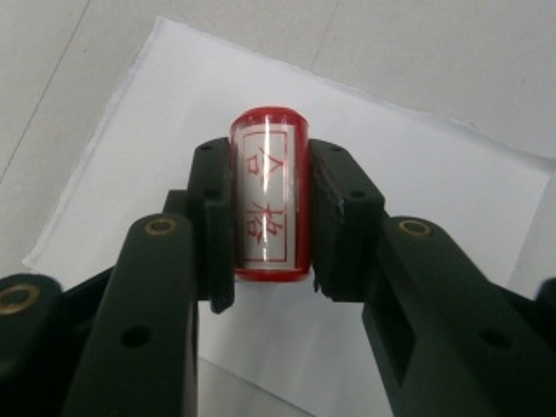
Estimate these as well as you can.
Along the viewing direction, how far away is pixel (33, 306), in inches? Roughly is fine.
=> Approximately 2 in.
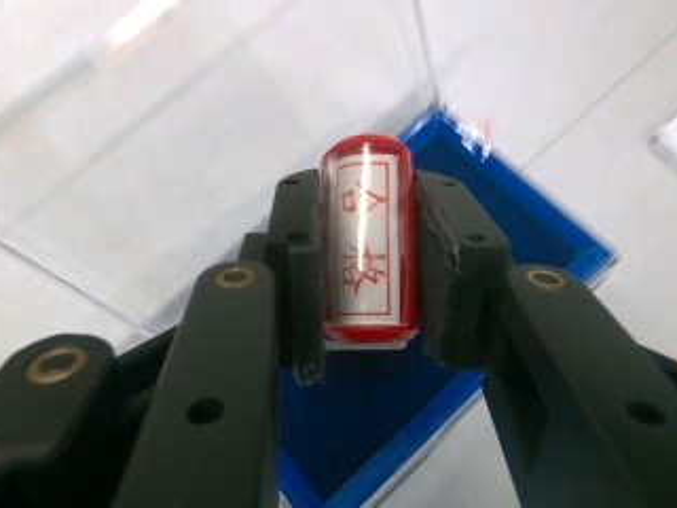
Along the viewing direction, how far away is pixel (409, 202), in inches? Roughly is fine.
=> Approximately 4 in.
